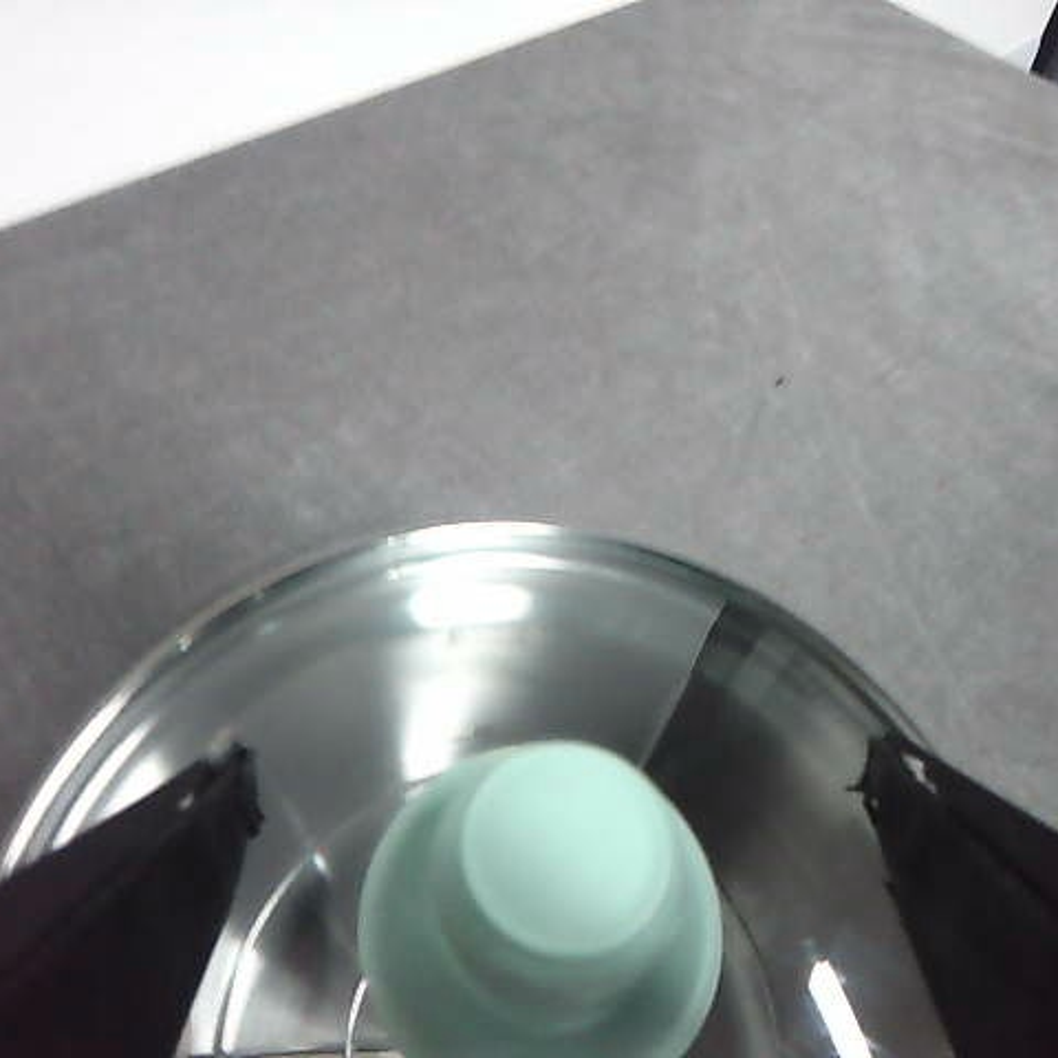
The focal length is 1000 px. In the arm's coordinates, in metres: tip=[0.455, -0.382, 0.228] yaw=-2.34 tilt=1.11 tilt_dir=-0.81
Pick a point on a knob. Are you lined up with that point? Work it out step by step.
Knob: pixel (541, 898)
Going straight down, the gripper lands at: (569, 786)
Gap right in the image ~ -0.003 m
Gap up in the image ~ -0.013 m
Image right, in the arm's axes = (cos(yaw), sin(yaw)) = (cos(-2.34), sin(-2.34)) = (-0.696, -0.718)
Image up, in the arm's axes = (-sin(yaw), cos(yaw)) = (0.718, -0.696)
Move = gap right * image right + gap up * image up = -0.003 * (-0.696, -0.718) + (-0.013) * (0.718, -0.696) = (-0.007, 0.011) m
New position = tip + move = (0.455, -0.382) + (-0.007, 0.011) = (0.448, -0.371) m
Distance to move = sqrt((-0.007)**2 + 0.011**2) = 0.013 m
Lined up (within 0.02 m)? 0.013 < 0.02, so yes
